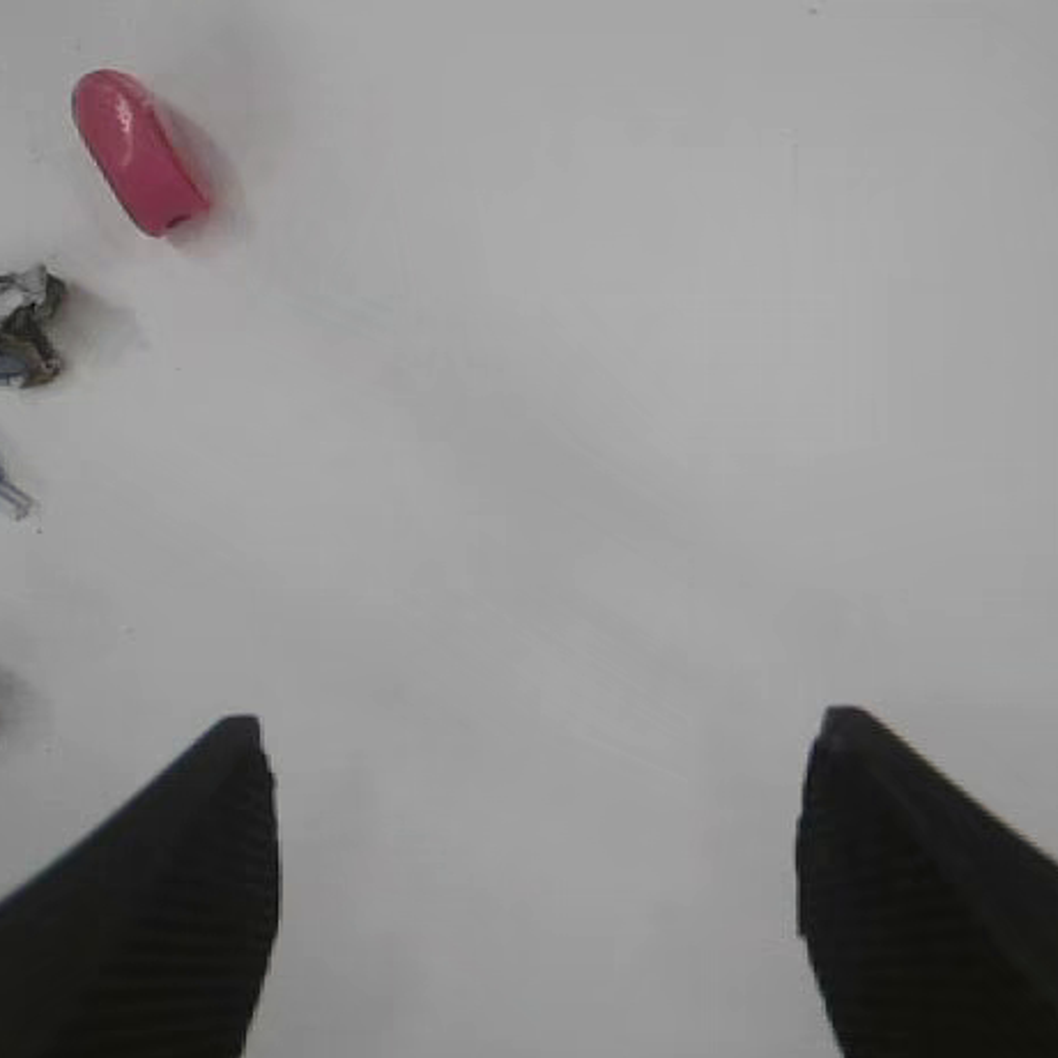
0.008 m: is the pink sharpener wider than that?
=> yes
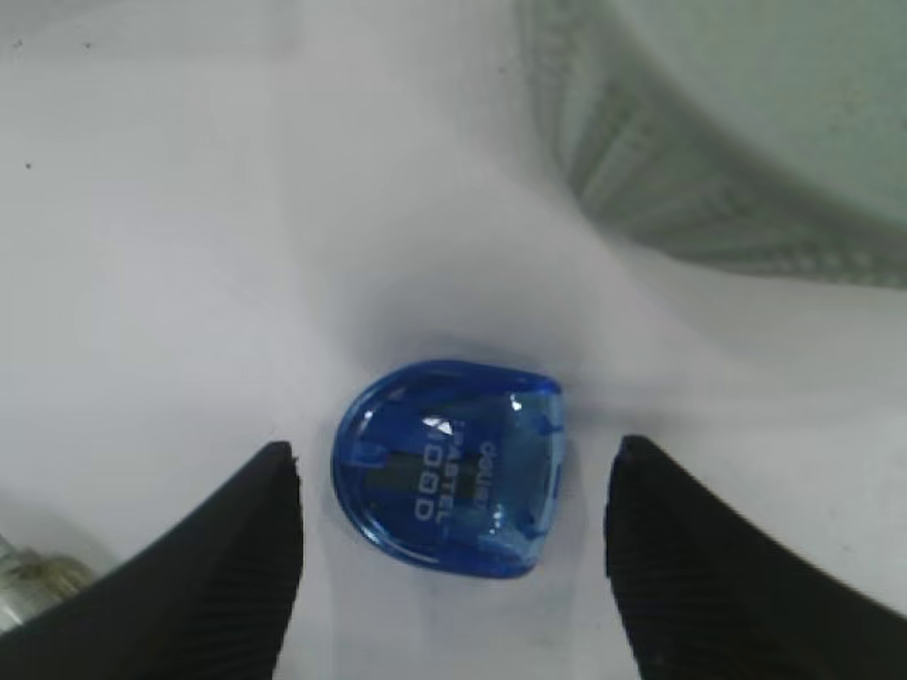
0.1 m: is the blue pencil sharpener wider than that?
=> no
